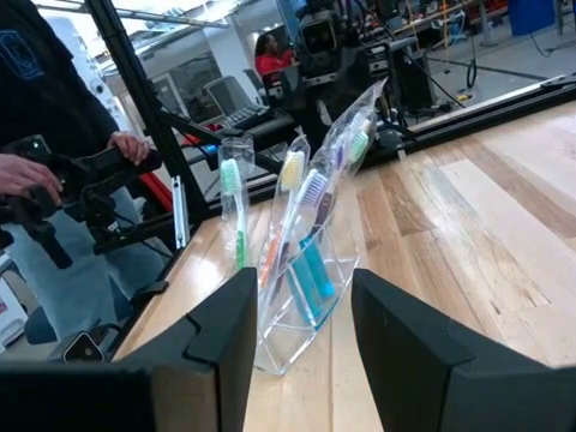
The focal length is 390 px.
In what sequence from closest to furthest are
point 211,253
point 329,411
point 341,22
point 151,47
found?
point 329,411
point 341,22
point 211,253
point 151,47

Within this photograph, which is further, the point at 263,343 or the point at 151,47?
the point at 151,47

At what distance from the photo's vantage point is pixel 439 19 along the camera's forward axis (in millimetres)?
5239

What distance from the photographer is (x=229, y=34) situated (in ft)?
16.03

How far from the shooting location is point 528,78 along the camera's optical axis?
378.3 cm

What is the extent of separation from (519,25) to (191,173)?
5.87 meters

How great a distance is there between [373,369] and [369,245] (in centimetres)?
40.2

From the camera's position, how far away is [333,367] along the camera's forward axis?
32.4 cm

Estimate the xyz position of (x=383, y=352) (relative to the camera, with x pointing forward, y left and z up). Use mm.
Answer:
(83, -20, -29)

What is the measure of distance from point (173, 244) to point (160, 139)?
0.22 meters

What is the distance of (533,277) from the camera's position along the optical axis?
1.108ft

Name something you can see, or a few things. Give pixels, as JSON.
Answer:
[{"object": "station", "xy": [298, 252]}]

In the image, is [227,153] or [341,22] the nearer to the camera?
[227,153]

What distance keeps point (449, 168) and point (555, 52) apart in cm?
476.8

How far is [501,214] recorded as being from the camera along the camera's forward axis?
0.44m

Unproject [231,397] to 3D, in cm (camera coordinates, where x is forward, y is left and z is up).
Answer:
(7.2, 1.1, -3.4)

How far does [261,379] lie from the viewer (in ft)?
1.11

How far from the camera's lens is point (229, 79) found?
3.20m
